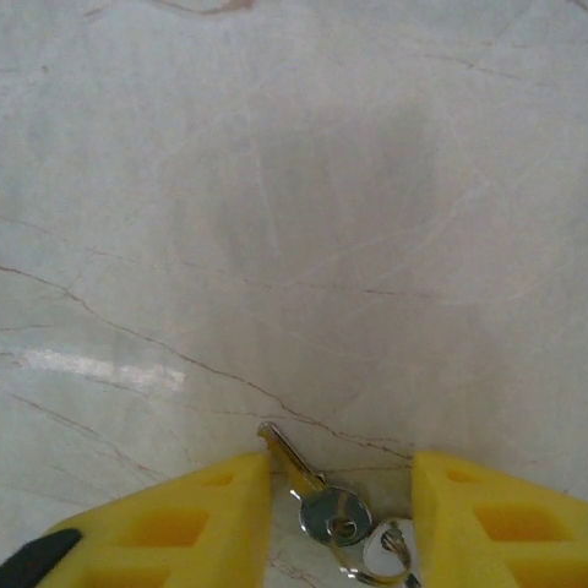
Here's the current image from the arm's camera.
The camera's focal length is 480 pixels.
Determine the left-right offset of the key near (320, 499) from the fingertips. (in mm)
4 left
